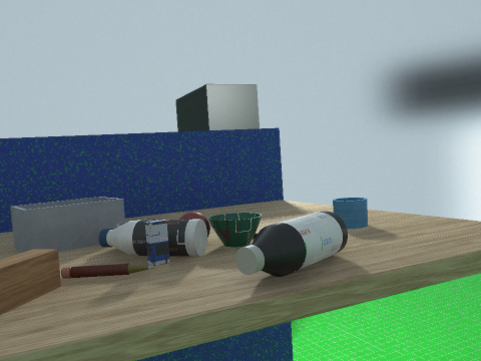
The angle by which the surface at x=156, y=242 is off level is 90°.
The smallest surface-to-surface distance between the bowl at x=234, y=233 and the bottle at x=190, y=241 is 2.2 cm.
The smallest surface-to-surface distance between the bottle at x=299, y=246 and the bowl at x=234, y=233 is 8.8 cm.
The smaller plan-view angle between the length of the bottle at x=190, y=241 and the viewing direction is 75°.
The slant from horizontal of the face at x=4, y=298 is 90°.
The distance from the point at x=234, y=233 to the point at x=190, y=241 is 8.7 cm.
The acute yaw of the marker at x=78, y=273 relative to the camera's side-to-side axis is 3°.
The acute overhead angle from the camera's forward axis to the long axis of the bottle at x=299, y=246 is 39°.
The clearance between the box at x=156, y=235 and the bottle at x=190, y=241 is 0.6 cm.
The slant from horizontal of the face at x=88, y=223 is 90°.
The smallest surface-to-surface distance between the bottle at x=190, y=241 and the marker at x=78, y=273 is 6.8 cm.
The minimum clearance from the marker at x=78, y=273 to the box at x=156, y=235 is 3.2 cm.
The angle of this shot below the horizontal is 3°.
